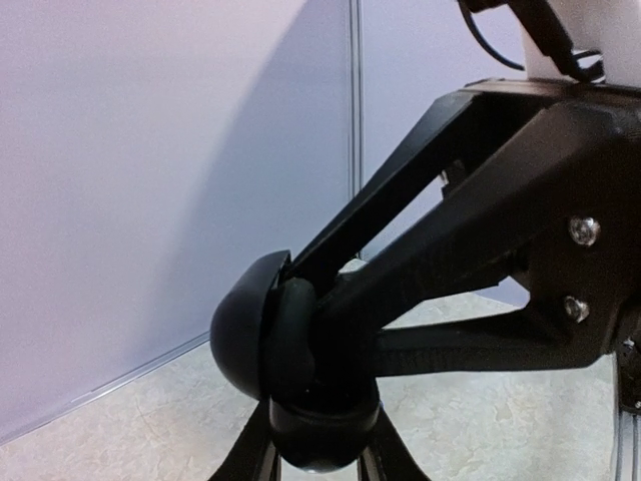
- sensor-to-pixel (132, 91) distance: 17 inches
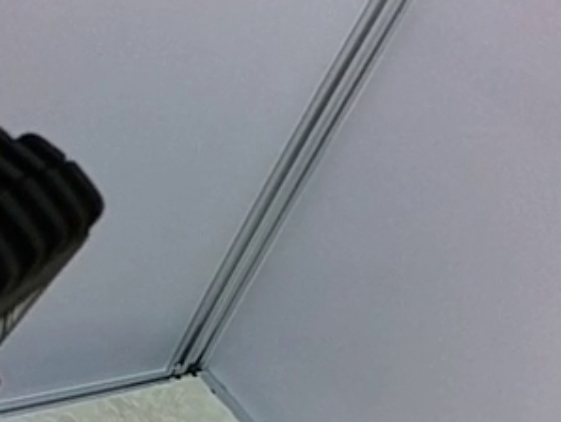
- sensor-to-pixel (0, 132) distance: 2 inches
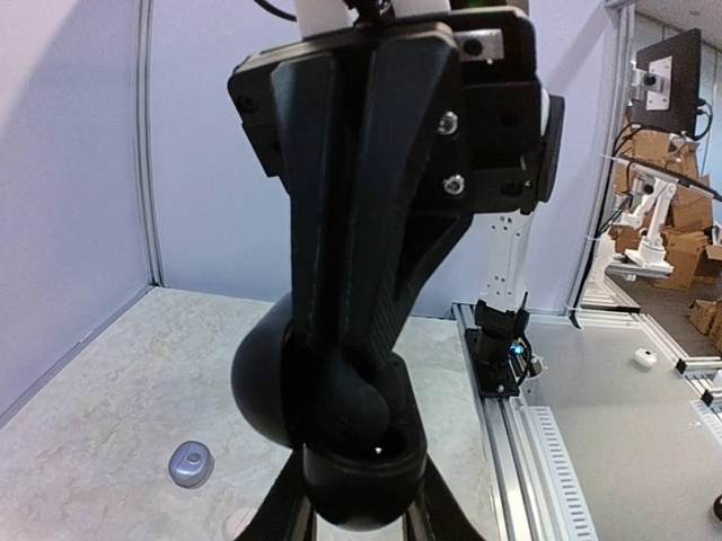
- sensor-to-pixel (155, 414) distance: 19 inches
